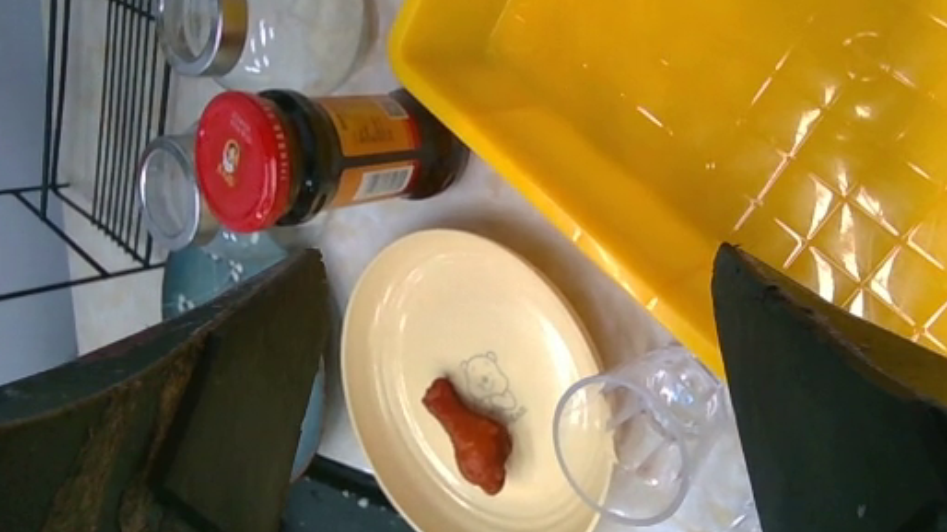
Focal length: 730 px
(1) Taking the gripper as zero, is the red-lidded jar @ (x=284, y=157)'s sideways error toward the camera's left or right?
A. right
B. left
Solution: B
(2) From the camera's point of view, which way should the gripper move to reach the red-lidded jar @ (x=284, y=157), left or right?
A. right
B. left
Solution: B
